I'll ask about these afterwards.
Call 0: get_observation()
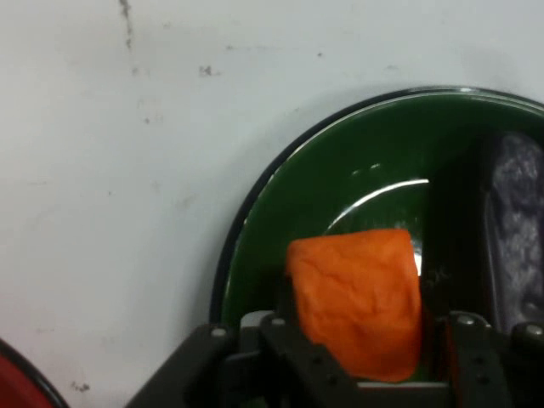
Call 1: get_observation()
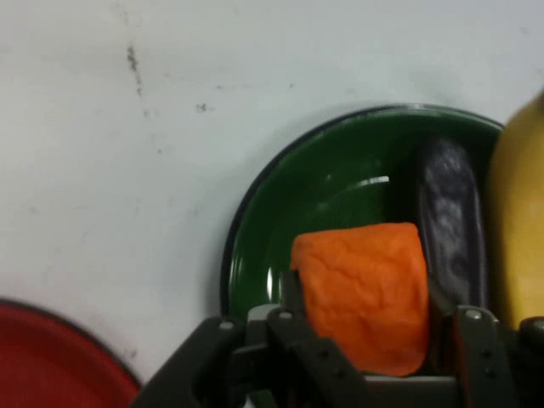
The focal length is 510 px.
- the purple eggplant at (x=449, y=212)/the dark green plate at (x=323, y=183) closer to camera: The purple eggplant
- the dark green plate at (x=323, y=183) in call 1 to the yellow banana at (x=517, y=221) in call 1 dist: 0.11m
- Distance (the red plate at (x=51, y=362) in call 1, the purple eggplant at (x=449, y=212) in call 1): 0.23m
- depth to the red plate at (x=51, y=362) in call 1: 0.28m
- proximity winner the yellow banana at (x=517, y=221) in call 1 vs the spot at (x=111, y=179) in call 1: The yellow banana at (x=517, y=221) in call 1
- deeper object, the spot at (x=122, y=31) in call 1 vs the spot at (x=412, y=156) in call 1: The spot at (x=122, y=31) in call 1
